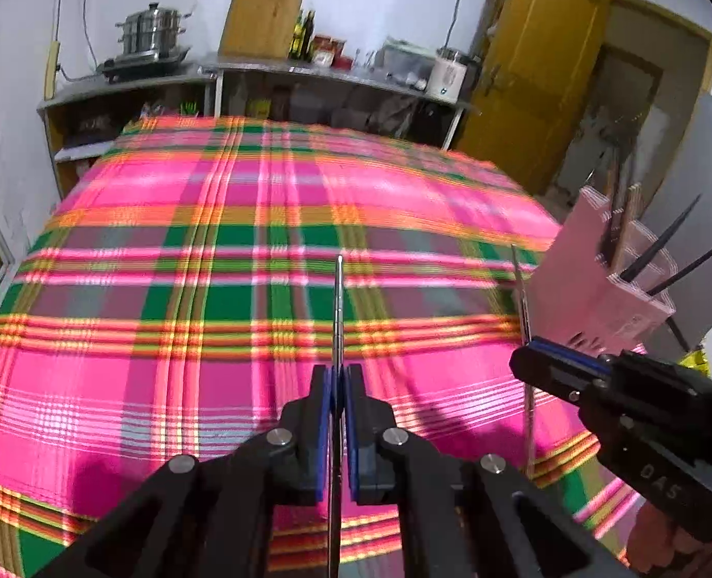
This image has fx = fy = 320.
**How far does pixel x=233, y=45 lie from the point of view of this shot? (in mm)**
1022 millimetres

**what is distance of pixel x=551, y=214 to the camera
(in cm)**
255.0 centimetres

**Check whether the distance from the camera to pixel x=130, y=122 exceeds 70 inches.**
no

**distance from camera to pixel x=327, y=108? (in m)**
1.329 metres

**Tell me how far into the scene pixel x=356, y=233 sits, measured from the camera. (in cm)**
30.0 centimetres

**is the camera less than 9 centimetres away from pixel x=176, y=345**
no

